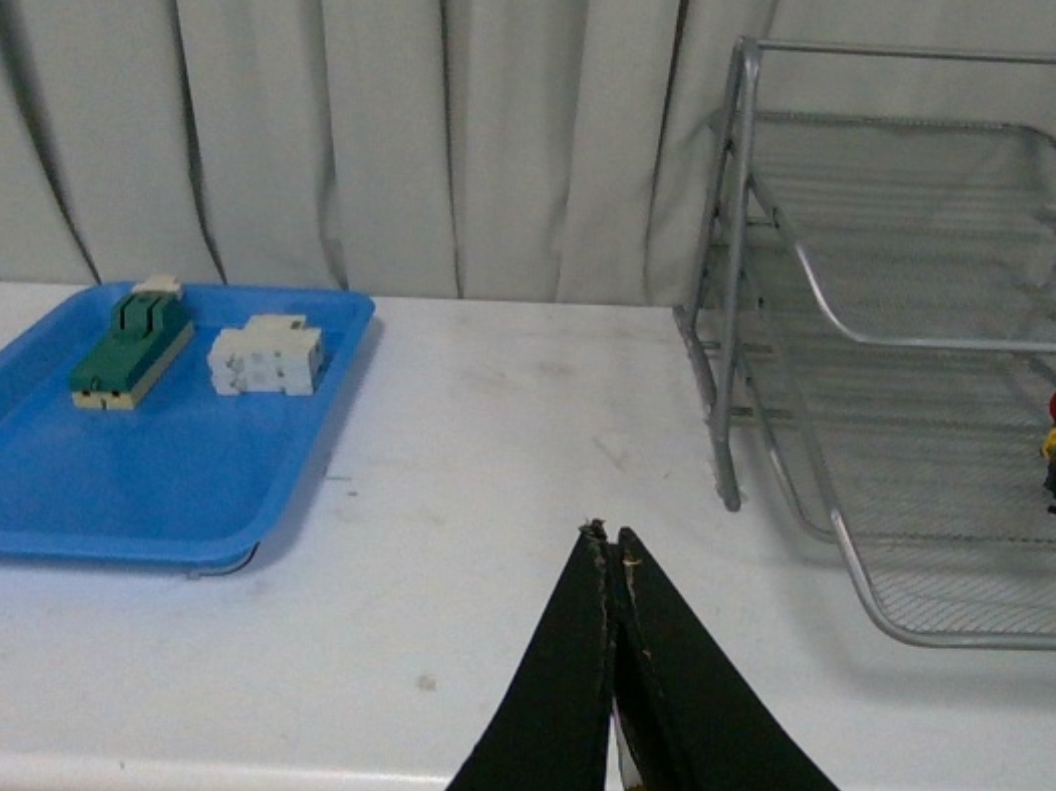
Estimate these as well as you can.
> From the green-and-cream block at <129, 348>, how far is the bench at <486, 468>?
approximately 29.6 cm
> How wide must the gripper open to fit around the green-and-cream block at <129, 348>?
approximately 5.9 cm
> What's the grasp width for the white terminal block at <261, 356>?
approximately 8.3 cm
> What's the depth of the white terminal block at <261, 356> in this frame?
approximately 59.8 cm
